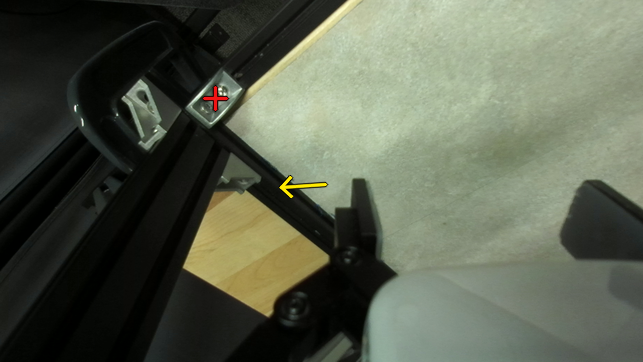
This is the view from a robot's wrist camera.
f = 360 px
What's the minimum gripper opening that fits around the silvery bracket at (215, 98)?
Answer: ~2.0 centimetres
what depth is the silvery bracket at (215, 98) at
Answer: ~22.9 centimetres
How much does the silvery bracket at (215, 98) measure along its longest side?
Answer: ~3.4 centimetres
